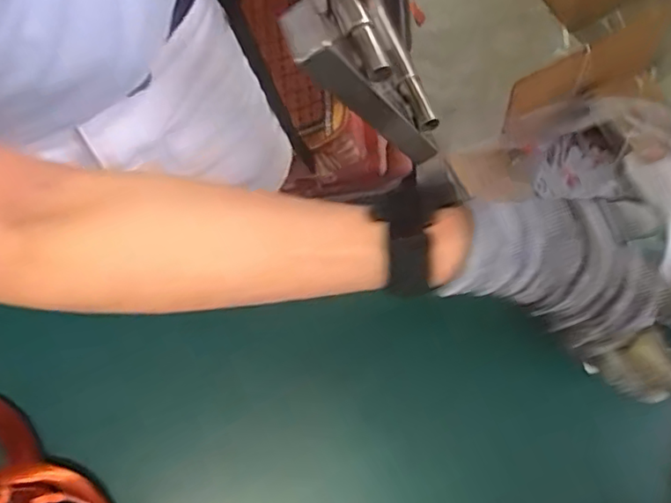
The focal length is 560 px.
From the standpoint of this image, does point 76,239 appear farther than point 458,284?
No

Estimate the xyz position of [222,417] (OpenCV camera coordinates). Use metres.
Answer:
(-0.100, 0.151, 0.517)

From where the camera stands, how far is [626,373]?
303 millimetres

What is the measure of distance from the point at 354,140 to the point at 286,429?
16.08 inches

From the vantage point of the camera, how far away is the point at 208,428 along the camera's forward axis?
1.679ft

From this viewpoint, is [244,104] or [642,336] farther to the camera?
[244,104]

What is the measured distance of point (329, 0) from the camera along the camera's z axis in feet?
1.379

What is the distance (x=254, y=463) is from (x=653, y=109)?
0.898 metres

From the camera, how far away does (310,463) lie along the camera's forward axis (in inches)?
19.64

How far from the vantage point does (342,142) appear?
0.770 meters

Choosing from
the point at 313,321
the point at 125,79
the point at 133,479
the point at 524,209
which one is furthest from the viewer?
the point at 313,321

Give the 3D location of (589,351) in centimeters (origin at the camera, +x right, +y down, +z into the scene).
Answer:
(15.0, 5.9, 30.8)

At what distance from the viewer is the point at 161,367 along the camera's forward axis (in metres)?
0.530

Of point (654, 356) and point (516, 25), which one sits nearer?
point (654, 356)

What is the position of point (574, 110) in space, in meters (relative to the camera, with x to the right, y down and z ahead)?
(0.442, -0.259, 0.992)

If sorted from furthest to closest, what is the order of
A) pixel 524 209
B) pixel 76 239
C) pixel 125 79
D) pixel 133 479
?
1. pixel 133 479
2. pixel 125 79
3. pixel 524 209
4. pixel 76 239

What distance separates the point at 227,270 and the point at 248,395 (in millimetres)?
284

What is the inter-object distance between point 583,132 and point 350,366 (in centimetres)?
75.7

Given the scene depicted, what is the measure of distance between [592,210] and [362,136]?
51.3 centimetres

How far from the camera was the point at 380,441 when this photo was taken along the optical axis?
1.632 ft

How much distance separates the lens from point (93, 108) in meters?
0.413

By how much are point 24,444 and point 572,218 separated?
1.502 ft

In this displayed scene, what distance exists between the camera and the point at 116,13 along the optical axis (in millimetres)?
385
